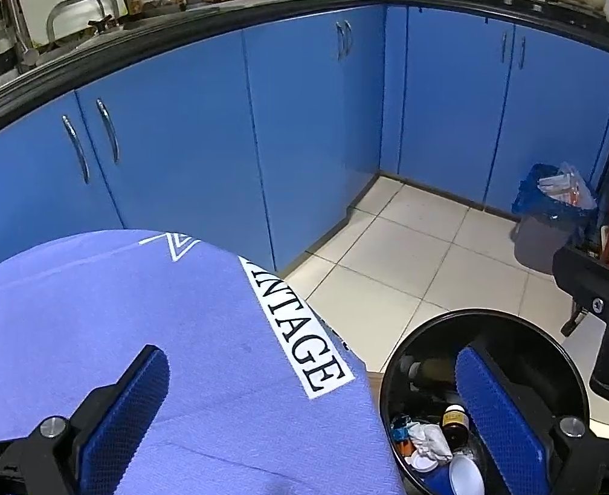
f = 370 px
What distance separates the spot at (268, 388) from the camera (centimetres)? 25.0 cm
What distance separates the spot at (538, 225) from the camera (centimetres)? 102.6 cm
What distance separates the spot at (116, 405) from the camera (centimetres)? 7.6 cm
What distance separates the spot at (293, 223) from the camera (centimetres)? 109.1 cm
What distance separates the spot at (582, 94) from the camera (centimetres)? 86.9 cm
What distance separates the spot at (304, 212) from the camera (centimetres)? 111.7 cm
